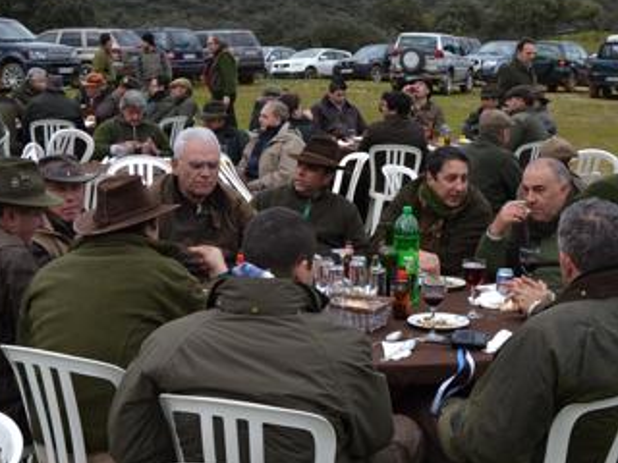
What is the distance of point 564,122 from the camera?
753 inches

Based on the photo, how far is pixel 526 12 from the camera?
2019 inches

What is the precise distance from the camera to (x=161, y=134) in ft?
29.7

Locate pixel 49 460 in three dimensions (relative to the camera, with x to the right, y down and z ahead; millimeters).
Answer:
(-832, 734, 3266)

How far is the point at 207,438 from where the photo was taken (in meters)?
2.77

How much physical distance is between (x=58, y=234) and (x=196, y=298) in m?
1.32

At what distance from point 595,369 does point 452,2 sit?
5487cm

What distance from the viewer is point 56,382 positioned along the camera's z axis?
3171 mm

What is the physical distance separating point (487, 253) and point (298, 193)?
1.13m

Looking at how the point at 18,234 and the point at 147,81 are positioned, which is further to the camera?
the point at 147,81

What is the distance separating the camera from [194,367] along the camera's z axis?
9.04 ft

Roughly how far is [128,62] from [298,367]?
13.9 m

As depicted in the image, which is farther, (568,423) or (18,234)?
(18,234)

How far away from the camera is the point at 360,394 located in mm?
2797

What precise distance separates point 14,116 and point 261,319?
7855mm

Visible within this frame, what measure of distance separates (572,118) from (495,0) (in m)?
45.0

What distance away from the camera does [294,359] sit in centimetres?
274

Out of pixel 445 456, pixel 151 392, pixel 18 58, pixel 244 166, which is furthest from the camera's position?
pixel 18 58

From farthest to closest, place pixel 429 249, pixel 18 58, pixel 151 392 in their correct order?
pixel 18 58
pixel 429 249
pixel 151 392

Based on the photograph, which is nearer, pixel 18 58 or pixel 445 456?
pixel 445 456

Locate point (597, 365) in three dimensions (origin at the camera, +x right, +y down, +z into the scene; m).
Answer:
(0.82, 0.38, 2.81)

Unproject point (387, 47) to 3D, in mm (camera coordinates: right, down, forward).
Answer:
(2330, -5492, 29719)

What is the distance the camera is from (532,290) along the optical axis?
3921 mm
